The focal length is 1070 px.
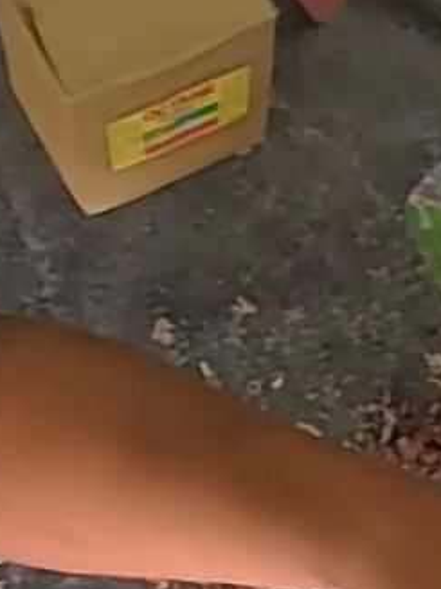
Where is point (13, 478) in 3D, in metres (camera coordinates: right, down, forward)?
(-0.082, 0.072, 0.420)

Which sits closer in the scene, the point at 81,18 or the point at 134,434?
the point at 134,434

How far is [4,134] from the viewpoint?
173.7cm

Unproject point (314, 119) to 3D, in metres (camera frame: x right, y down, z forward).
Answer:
(0.151, -0.281, 1.734)

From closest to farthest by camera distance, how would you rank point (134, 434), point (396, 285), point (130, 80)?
point (134, 434) < point (130, 80) < point (396, 285)

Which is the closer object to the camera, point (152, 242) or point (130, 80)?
point (130, 80)

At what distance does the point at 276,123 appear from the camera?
172.4 centimetres

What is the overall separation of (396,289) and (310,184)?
0.220 metres

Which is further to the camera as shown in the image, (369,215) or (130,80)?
(369,215)

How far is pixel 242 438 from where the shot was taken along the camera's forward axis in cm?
37.9

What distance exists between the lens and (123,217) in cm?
168.2

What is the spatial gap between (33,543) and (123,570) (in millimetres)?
38

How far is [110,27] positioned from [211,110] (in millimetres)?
206

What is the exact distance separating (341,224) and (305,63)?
1.017ft

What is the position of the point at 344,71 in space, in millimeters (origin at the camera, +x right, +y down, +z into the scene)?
(207, -371, 1792)

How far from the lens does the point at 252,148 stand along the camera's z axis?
5.583 feet

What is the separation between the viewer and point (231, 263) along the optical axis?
64.96 inches

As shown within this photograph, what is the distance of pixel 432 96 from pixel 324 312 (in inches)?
16.39

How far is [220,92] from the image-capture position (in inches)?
61.01

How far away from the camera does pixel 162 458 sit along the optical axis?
1.253 ft

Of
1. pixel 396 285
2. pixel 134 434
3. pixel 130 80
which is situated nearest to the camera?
pixel 134 434

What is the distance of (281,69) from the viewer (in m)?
1.780

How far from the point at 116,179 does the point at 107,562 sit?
121.4 centimetres
